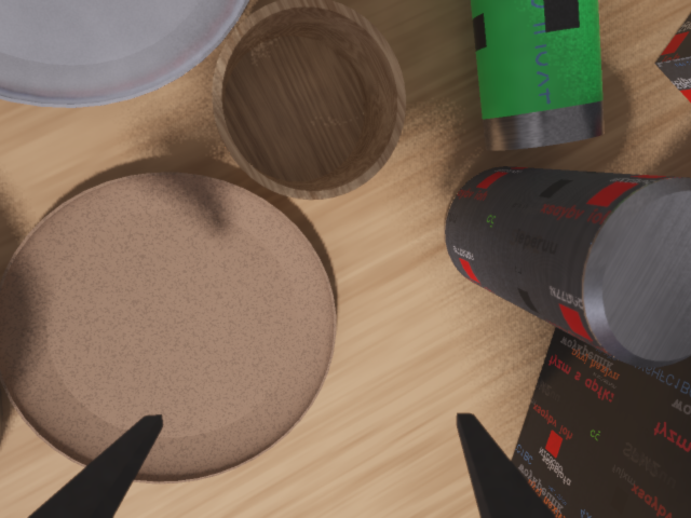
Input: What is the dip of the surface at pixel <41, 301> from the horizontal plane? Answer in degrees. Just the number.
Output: 22
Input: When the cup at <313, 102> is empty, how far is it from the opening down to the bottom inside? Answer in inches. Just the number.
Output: 2
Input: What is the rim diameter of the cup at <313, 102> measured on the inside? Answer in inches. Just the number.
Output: 3
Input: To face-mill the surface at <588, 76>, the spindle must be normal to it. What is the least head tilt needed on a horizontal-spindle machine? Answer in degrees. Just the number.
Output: 73
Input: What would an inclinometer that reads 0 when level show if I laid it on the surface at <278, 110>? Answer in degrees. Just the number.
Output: 0
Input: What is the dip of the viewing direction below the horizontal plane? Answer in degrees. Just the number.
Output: 73
